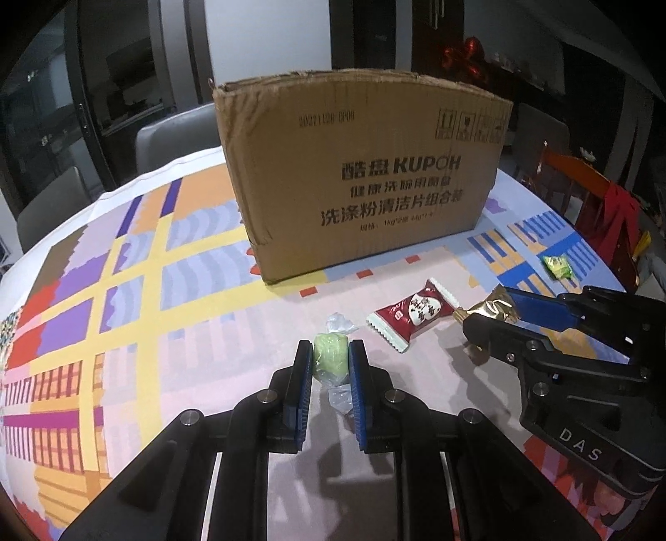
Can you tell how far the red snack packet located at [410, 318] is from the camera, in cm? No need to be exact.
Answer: 17
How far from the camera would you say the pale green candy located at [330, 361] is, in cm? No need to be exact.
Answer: 11
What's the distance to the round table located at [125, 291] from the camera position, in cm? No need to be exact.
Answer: 21
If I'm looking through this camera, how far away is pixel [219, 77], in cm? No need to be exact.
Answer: 82
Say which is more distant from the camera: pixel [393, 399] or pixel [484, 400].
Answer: pixel [484, 400]
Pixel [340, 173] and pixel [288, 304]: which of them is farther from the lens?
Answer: pixel [288, 304]
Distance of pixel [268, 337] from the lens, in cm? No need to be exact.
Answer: 18
